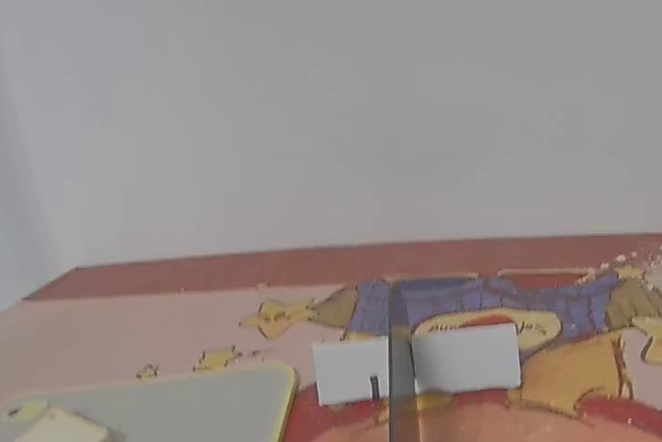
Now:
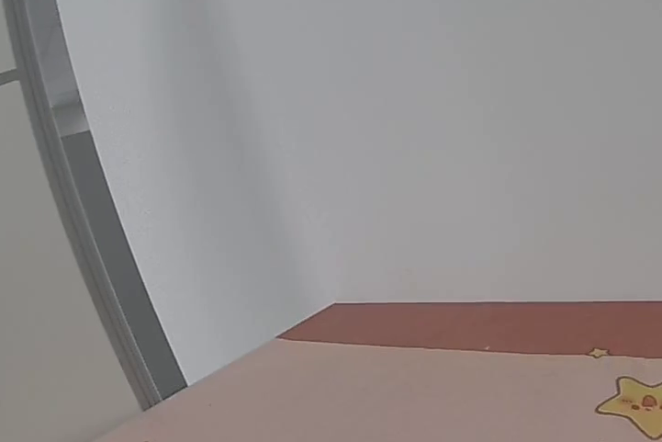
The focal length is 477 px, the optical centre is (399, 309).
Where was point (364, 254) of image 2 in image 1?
[97, 217]
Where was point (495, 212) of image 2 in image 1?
[197, 176]
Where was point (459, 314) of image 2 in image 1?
[172, 266]
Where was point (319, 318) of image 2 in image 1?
[60, 281]
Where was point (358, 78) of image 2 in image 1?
[88, 57]
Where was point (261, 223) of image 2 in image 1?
[8, 193]
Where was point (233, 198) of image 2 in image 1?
out of view
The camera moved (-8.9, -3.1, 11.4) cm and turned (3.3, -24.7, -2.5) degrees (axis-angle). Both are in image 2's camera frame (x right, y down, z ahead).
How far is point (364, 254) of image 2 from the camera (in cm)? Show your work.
Match in image 1: (97, 217)
Lens distortion: too large to triangulate
Depth by eye ≈ 64.5 cm
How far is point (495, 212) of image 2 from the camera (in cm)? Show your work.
Match in image 1: (197, 176)
Lens distortion: too large to triangulate
Depth by eye ≈ 49.1 cm
